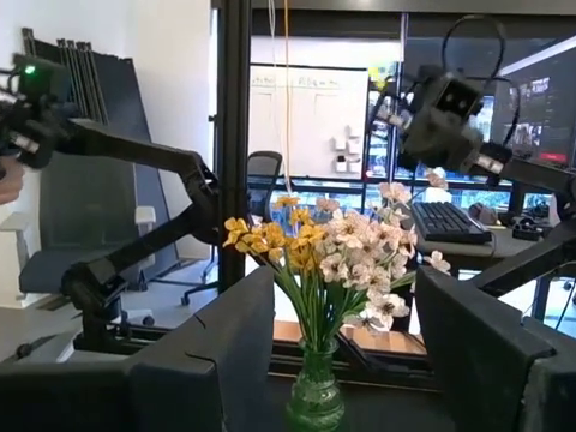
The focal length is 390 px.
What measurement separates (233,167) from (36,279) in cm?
173.7

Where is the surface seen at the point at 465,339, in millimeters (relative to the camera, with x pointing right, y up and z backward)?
(35, -25, -75)

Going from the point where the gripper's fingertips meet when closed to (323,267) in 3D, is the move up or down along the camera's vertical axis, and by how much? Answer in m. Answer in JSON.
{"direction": "down", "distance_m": 0.035}

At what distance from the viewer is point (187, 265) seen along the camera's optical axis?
3.494m

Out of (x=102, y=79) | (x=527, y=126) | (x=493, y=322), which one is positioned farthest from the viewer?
(x=102, y=79)

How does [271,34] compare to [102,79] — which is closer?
[102,79]

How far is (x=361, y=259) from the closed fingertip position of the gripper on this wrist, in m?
0.283

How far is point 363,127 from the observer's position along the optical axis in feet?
10.081

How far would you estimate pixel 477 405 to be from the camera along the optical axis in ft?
0.235

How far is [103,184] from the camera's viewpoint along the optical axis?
7.615 feet

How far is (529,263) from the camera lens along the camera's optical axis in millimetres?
559

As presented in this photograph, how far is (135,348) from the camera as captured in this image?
69.6 cm

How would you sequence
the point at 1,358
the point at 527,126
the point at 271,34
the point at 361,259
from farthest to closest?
1. the point at 271,34
2. the point at 1,358
3. the point at 527,126
4. the point at 361,259

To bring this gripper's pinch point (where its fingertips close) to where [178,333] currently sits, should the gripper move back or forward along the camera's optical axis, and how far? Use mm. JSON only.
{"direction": "back", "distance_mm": 38}

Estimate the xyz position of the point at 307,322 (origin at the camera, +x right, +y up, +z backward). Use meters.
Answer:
(0.024, -0.124, -0.455)

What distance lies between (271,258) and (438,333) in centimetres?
35.6

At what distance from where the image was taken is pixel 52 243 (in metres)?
2.298

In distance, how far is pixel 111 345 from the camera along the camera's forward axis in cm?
69.8

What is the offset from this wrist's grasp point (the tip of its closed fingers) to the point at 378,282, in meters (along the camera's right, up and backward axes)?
(0.071, -0.047, -0.271)

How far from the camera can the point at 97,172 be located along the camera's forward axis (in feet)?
7.633

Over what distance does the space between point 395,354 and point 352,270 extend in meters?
0.363

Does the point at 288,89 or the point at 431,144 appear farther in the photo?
the point at 288,89

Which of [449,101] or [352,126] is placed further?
[352,126]

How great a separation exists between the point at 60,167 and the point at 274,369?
2.169 meters

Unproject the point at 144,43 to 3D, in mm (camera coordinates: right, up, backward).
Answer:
(-1146, 1389, -3224)

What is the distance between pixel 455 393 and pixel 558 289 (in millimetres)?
3694

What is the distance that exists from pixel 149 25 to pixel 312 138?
62.69 inches
